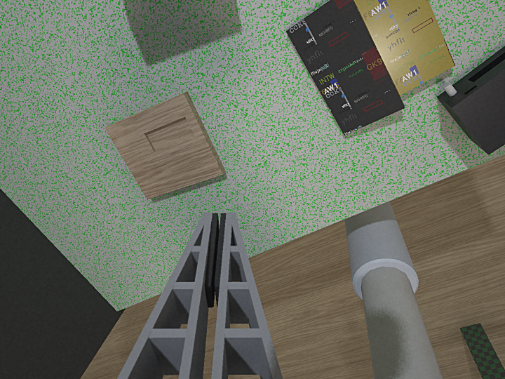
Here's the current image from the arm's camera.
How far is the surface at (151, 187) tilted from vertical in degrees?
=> 90
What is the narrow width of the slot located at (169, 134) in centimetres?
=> 2.7
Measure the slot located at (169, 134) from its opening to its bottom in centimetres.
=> 0.5
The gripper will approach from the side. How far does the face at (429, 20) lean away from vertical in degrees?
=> 90
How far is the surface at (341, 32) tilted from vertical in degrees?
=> 79
